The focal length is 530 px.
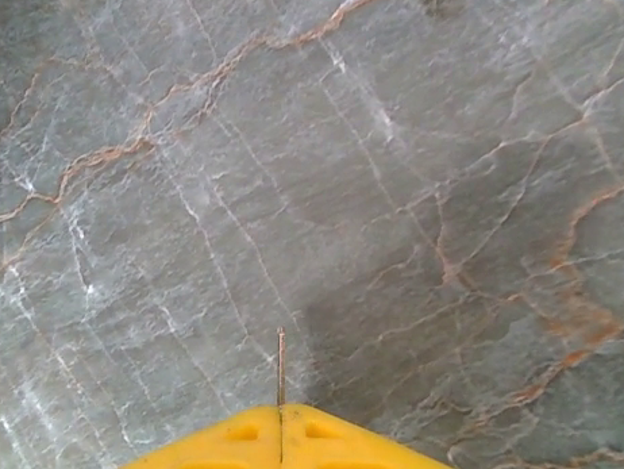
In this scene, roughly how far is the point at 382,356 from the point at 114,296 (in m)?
0.064

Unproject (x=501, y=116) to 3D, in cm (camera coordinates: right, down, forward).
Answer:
(3.3, -2.0, 9.3)

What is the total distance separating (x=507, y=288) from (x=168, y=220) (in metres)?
0.071

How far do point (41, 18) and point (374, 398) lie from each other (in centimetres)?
11.7

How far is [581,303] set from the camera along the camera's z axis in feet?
0.299

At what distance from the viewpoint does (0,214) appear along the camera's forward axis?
13.2cm

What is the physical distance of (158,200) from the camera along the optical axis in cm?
11.6

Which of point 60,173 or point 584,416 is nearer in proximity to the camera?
point 584,416

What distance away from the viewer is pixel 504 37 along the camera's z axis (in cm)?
9.2

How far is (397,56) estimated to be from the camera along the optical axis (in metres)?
0.098

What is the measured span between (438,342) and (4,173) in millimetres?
112

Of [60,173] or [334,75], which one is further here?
[60,173]

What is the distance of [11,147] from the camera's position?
0.424 ft

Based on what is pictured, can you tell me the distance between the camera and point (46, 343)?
130mm

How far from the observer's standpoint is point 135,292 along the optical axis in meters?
0.120

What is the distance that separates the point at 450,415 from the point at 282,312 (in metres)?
0.037

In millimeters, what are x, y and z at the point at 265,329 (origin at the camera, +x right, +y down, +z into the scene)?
(-10, 20, 110)

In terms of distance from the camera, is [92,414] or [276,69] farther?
[92,414]

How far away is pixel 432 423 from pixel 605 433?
0.093 ft

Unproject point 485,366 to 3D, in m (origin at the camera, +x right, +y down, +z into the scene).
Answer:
(0.031, 0.024, 0.097)

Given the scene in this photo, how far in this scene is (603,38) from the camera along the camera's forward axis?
0.287ft
